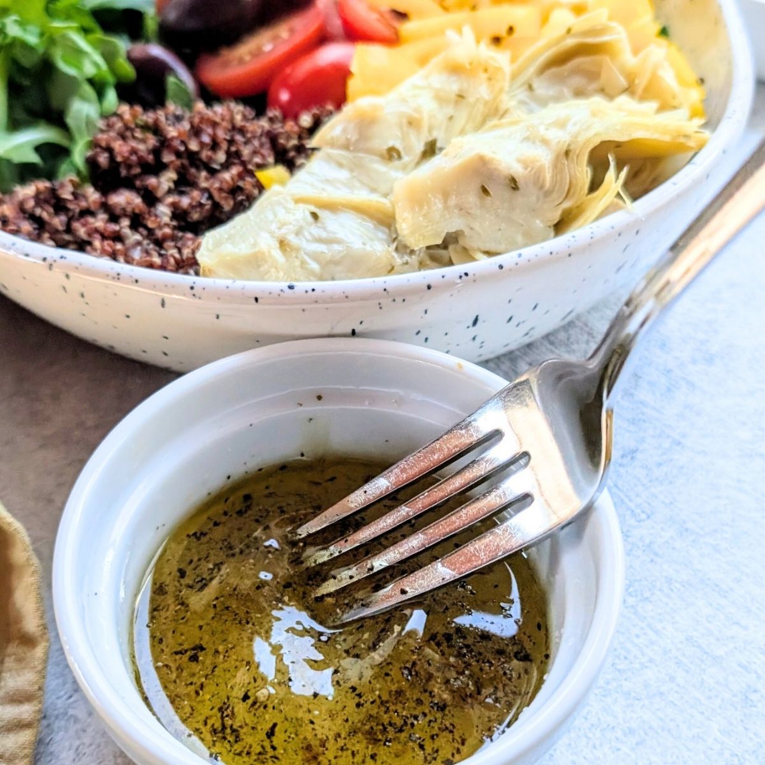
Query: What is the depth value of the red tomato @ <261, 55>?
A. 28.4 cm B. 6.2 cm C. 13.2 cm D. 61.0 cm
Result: A. 28.4 cm
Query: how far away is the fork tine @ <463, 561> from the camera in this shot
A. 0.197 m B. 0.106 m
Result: A. 0.197 m
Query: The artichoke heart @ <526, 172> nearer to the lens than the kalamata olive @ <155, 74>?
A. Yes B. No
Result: A. Yes
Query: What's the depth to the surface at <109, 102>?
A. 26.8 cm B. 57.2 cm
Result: A. 26.8 cm
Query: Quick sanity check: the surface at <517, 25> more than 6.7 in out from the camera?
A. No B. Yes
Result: B. Yes
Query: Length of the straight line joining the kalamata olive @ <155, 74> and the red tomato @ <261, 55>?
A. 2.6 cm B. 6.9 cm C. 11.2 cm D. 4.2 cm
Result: A. 2.6 cm
